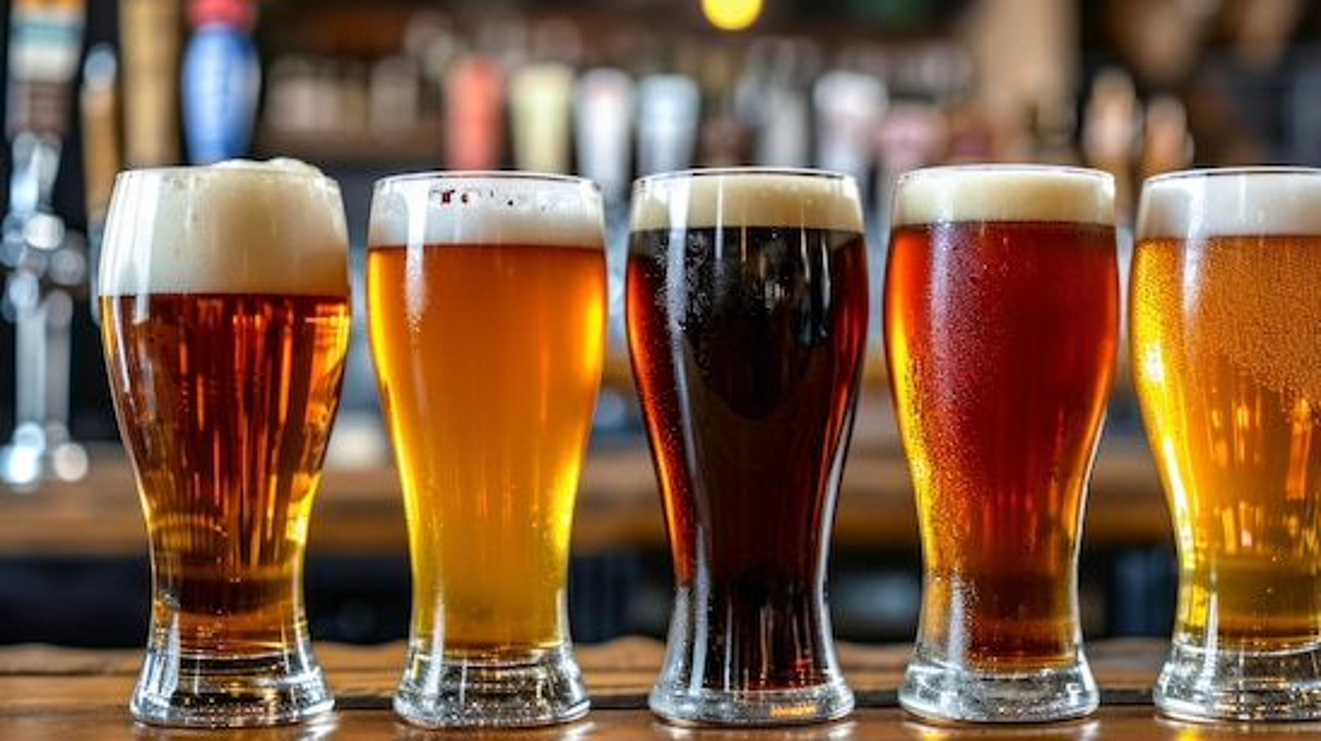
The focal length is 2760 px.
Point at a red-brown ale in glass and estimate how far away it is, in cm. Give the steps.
Pixel: (747, 429)
Endpoints: (747, 169), (751, 722)
Apparent size = sqrt((751 - 747)^2 + (722 - 169)^2) = 553 px
Physical size: about 16.7 cm
Depth = focal length * physical size / apparent size = 2760 * 16.7 / 553 = 83.3 cm
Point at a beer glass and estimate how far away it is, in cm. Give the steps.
Pixel: (224, 422)
Endpoints: (224, 167), (229, 725)
Apparent size = sqrt((229 - 224)^2 + (725 - 167)^2) = 558 px
Physical size: about 16.9 cm
Depth = focal length * physical size / apparent size = 2760 * 16.9 / 558 = 83.6 cm
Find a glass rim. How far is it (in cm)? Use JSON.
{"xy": [1259, 174], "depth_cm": 82.9}
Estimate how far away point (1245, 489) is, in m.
0.84
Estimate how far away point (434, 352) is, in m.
0.82
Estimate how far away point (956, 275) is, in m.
0.83
